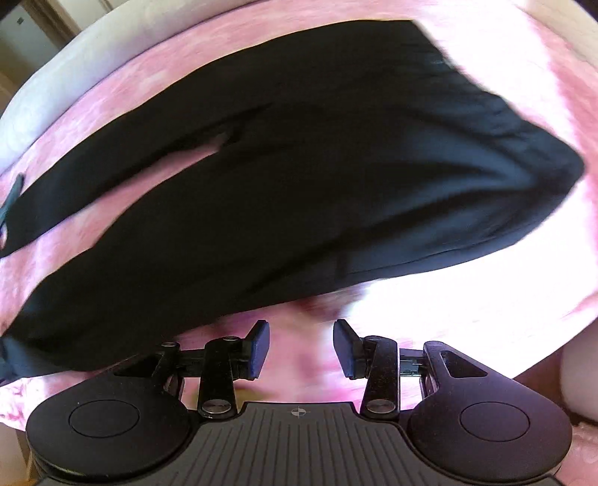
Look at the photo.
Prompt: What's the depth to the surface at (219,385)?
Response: 68mm.

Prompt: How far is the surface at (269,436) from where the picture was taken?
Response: 49mm or so.

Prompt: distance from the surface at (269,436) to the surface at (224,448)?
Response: Best guess: 10mm.

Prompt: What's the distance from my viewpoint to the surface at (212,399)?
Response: 61mm from the camera.

